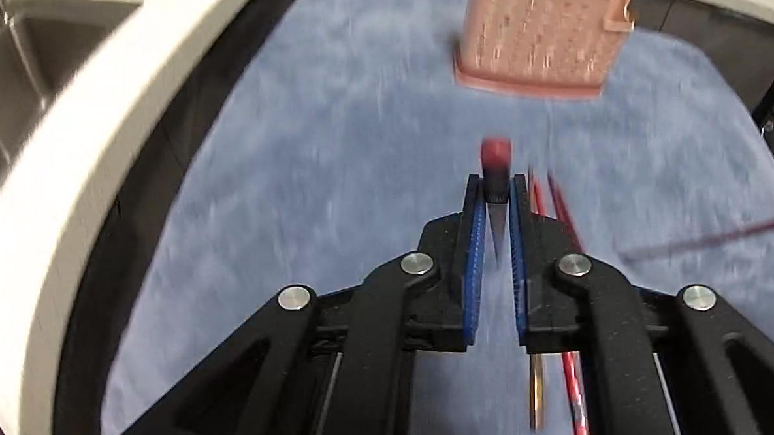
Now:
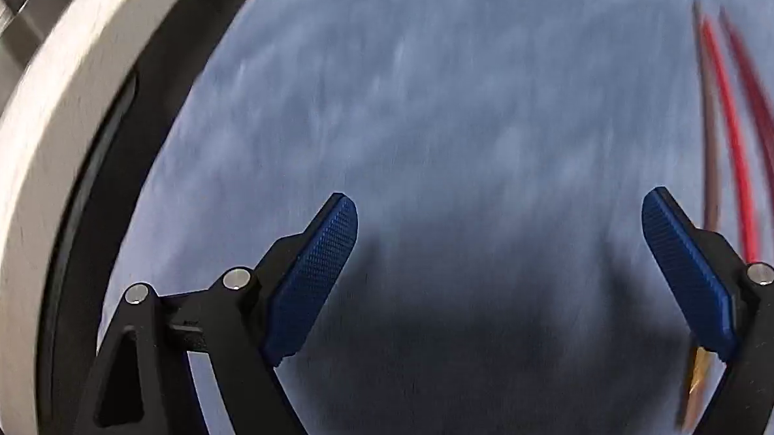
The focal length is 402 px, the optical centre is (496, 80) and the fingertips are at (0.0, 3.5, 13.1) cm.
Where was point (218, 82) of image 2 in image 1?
[194, 217]
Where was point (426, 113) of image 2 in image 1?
[354, 252]
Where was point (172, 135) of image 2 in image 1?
[160, 256]
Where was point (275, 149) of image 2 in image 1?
[254, 275]
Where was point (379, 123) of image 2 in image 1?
[324, 257]
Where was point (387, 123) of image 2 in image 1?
[329, 258]
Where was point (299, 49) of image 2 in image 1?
[258, 200]
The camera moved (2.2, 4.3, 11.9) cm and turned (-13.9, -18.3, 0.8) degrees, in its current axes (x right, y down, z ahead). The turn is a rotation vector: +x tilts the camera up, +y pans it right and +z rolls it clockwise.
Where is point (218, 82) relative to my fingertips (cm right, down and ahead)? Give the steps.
Match in image 1: (194, 217)
Lens distortion: too large to triangulate
Depth by eye ≈ 20.4 cm
Right of the camera ≈ -17.1 cm
Down from the camera ≈ 0.1 cm
Offset = (right, down, depth) - fingertips = (-17.1, 0.1, 20.4) - (0.0, 3.5, 13.1) = (-17.1, -3.4, 7.3) cm
Between the fingers? no
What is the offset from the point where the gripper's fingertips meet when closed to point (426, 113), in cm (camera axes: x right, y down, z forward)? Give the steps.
Match in image 1: (354, 252)
Lens distortion: too large to triangulate
Depth by eye ≈ 19.0 cm
Right of the camera = (x - centre x) * depth / focal length = (426 - 496) * 19.0 / 402 = -3.3 cm
Down from the camera = (y - centre y) * depth / focal length = (113 - 80) * 19.0 / 402 = 1.6 cm
Offset = (right, down, depth) - fingertips = (-3.3, 1.6, 19.0) - (0.0, 3.5, 13.1) = (-3.3, -1.9, 5.9) cm
Between the fingers? no
